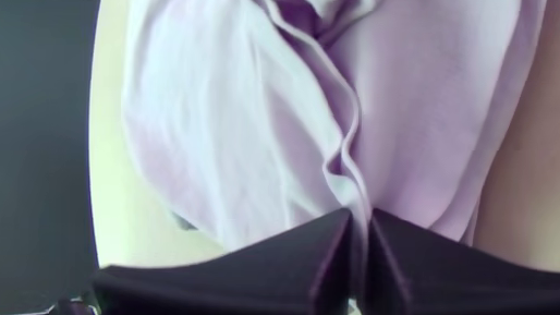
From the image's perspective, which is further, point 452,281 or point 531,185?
point 531,185

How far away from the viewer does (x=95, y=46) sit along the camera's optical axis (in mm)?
661

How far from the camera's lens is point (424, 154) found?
109mm

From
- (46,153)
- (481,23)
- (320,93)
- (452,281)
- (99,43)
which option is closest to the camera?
(452,281)

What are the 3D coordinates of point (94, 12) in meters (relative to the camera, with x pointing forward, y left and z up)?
(1.474, 0.885, 0.618)

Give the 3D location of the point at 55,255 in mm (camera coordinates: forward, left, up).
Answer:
(1539, 1115, -489)

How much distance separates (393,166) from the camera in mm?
112

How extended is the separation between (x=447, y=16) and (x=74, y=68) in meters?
1.731

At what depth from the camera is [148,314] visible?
45mm

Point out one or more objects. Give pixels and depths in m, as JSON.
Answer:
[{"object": "t-shirt", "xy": [428, 80], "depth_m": 0.109}]

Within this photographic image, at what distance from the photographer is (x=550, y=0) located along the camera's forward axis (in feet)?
0.285

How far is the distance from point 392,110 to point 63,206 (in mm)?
1807

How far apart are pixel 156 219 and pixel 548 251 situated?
364 millimetres

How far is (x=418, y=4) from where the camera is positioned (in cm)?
11.0

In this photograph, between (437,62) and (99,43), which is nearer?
(437,62)

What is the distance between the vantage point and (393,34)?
113 millimetres

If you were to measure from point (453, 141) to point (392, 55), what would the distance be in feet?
0.111

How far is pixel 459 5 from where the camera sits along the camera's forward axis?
103 mm
